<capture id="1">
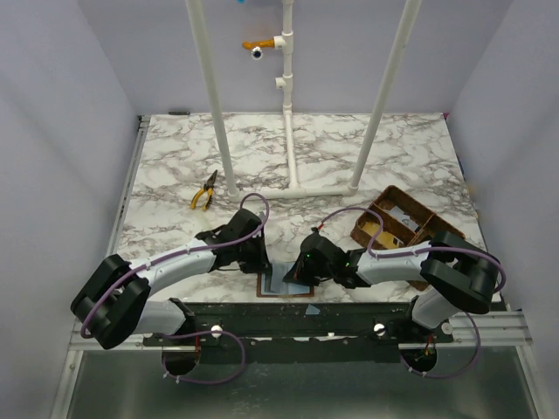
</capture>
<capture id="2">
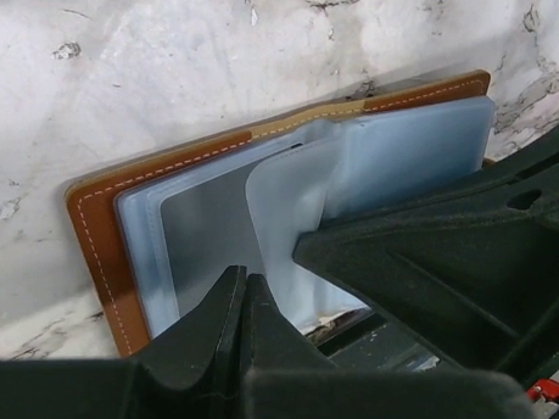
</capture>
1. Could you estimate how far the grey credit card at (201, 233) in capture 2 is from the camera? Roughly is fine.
It's 15 cm away.
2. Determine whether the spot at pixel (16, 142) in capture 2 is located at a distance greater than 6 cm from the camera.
yes
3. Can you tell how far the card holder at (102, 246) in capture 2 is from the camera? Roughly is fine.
Close to 14 cm.
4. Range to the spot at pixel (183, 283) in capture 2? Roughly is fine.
16 cm or so.
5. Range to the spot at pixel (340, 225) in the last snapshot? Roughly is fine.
I'd say 17 cm.
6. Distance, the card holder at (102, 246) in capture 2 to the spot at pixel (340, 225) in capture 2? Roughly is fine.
About 8 cm apart.
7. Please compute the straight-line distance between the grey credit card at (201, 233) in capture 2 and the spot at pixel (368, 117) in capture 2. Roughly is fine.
Approximately 7 cm.
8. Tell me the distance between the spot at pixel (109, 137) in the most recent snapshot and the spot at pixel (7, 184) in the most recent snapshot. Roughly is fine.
About 3 cm.
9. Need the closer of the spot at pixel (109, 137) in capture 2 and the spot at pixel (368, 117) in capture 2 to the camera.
The spot at pixel (109, 137) in capture 2, it seems.
